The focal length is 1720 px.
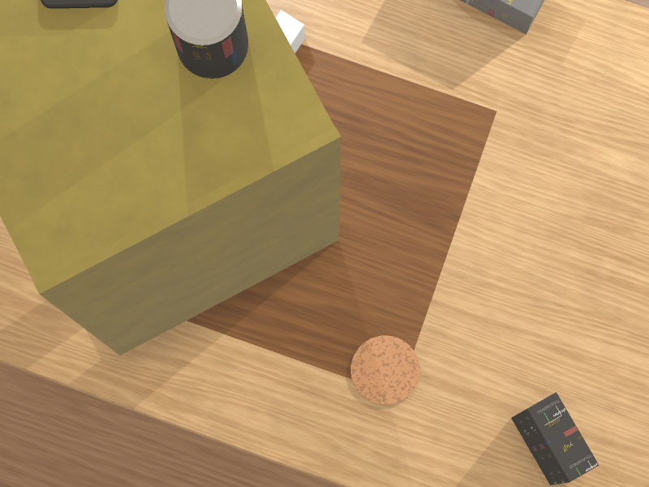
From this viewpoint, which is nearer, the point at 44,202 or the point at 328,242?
the point at 44,202

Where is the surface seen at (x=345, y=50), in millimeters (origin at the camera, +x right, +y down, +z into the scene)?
(27, -245, 2186)

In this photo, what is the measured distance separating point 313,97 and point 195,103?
108 millimetres

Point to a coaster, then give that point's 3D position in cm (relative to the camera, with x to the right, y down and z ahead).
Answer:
[384, 369], at (7.5, 15.6, 211.8)

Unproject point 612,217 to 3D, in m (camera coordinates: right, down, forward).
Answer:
(0.361, -0.033, 2.151)

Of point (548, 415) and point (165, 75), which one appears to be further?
point (548, 415)

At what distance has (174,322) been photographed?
2097mm

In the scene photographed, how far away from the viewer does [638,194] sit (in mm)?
2155

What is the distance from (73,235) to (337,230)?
573mm

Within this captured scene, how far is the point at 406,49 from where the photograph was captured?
2186 millimetres

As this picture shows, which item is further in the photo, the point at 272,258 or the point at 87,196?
the point at 272,258

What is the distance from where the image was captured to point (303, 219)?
1.88 m

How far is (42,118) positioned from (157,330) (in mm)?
572

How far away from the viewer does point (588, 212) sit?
215.2 cm

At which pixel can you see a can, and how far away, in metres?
(208, 35), 1.453 metres

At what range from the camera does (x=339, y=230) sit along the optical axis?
2.15m

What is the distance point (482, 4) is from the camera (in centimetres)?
216.5

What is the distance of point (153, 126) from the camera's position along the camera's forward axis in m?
1.57

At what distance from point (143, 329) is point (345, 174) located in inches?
13.12
